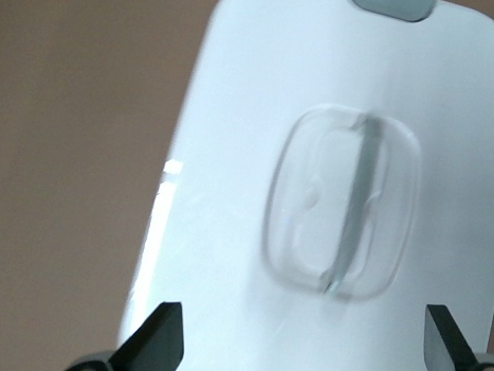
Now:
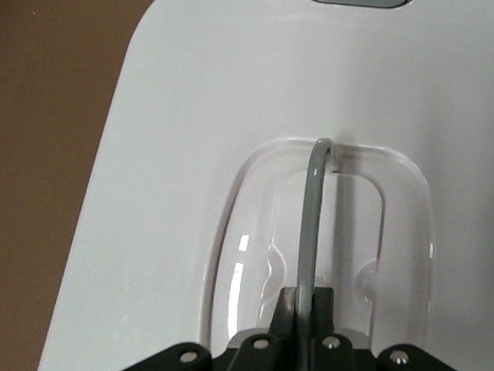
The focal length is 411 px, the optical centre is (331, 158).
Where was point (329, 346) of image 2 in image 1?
on the gripper
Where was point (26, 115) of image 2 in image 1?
[47, 35]
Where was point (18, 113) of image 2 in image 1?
[39, 33]
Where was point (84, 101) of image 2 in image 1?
[104, 29]
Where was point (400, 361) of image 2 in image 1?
on the gripper
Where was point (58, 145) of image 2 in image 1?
[80, 68]
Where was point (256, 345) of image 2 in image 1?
on the gripper
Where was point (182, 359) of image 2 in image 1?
on the gripper
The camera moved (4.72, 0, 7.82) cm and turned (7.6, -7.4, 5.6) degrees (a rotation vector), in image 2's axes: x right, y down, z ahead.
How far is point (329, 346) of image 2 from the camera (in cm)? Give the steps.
Match in image 1: it moves with the camera, so can't triangulate
Estimated depth ≈ 11.6 cm
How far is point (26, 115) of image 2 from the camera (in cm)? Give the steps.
Match in image 1: (47, 35)
Lens distortion: small
Without the rotation = (47, 35) rotated by (-7.6, 7.4, -5.6) degrees = (118, 122)
Disparity in x = 118 - 26 = 92 px
Pixels from centre = 118 - 331 = -213 px
Depth = (focal length × move right - pixels from centre × move ahead) / disparity = (411 × 4.72 - (-213) × 7.82) / 92 = (1939.92 - (-1665.66)) / 92 = 3605.58 / 92 = 39.2 cm
